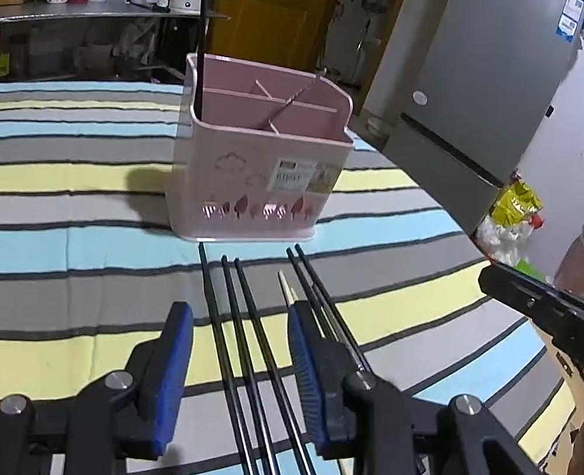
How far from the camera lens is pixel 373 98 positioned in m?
3.091

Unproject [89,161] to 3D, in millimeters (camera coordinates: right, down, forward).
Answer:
(-212, -79, 331)

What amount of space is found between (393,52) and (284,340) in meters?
3.177

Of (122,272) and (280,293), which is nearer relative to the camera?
(122,272)

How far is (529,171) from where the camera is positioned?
1457 millimetres

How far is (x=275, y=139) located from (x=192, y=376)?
181mm

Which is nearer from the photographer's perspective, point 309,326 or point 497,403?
point 309,326

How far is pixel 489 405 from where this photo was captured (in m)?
0.274

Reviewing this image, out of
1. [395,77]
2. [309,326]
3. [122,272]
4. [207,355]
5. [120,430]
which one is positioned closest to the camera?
[120,430]

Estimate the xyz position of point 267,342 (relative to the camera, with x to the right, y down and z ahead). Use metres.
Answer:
(-0.017, 0.077, 0.255)

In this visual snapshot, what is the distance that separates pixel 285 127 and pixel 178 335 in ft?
0.835

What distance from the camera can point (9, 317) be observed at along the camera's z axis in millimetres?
183

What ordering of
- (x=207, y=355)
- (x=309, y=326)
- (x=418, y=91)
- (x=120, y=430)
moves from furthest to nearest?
1. (x=418, y=91)
2. (x=207, y=355)
3. (x=309, y=326)
4. (x=120, y=430)

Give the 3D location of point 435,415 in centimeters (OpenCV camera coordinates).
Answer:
(3.6, 4.3, 7.5)

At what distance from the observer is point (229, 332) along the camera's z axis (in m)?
0.252

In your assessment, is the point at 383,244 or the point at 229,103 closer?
the point at 229,103

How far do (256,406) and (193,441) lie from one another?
1.90 inches

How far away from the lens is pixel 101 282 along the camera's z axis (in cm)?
23.7

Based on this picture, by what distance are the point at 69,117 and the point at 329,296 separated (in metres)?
0.387

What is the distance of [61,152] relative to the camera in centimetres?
32.4

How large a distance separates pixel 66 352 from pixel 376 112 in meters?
3.309

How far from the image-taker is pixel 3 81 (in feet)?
3.242

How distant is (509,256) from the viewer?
1.302 m
